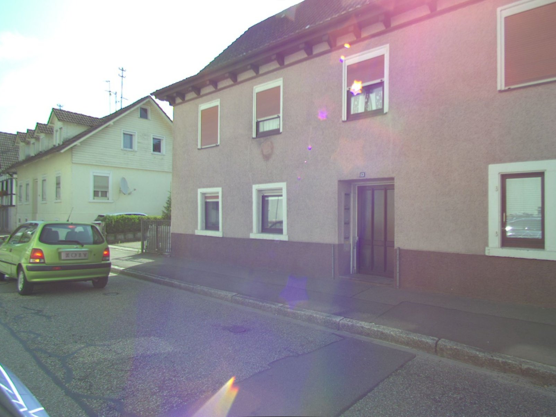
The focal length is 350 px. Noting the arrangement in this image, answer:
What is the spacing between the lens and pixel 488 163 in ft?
19.2

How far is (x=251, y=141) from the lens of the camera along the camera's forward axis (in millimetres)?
9605

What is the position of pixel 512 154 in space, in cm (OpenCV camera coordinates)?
(384, -85, 562)

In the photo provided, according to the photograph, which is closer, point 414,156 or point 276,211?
point 414,156

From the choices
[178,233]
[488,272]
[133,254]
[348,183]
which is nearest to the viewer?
[488,272]

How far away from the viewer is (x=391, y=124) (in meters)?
6.98

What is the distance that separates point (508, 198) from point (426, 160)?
1501 mm

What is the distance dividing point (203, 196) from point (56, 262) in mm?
5209

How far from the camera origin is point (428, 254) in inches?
256

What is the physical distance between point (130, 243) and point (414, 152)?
15227mm

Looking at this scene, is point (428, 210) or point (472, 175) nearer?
point (472, 175)

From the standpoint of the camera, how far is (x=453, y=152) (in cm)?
623

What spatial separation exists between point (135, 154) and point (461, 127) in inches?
794

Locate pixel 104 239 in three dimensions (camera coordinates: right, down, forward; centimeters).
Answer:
(-366, 63, 736)

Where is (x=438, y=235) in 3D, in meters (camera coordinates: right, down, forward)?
(2.97, 0.48, 6.37)

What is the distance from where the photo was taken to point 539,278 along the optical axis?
5356mm

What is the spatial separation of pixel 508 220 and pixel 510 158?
0.99 m

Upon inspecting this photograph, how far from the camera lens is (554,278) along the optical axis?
528cm

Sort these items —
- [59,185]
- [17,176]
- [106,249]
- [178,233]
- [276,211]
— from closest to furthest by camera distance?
1. [106,249]
2. [276,211]
3. [178,233]
4. [59,185]
5. [17,176]

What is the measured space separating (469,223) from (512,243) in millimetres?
711

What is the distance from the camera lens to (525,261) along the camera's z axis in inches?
216

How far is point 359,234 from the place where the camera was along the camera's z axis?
8.14 meters

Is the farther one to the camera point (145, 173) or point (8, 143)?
point (8, 143)
